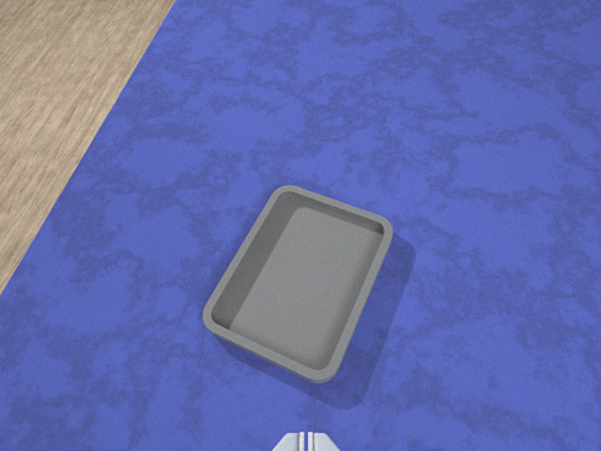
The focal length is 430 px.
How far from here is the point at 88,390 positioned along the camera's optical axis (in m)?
0.309

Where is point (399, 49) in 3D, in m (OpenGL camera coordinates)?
(0.109, 0.194, -0.471)

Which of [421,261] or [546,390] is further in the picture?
[421,261]

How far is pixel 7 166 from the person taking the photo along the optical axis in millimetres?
1619

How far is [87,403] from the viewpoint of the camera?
0.997 feet

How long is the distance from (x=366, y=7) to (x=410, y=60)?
0.106 m

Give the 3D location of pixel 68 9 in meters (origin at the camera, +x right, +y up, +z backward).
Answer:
(-1.150, 1.066, -2.120)

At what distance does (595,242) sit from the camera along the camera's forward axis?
339mm

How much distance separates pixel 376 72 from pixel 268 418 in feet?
1.152

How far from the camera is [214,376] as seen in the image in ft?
1.009

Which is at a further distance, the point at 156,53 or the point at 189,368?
the point at 156,53

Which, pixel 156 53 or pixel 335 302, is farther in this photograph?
pixel 156 53

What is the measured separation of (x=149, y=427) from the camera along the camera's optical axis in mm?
293

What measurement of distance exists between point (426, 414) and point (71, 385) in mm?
252

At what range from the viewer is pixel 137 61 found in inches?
74.03

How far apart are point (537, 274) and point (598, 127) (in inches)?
6.84

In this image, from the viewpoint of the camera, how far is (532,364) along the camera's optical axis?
297mm
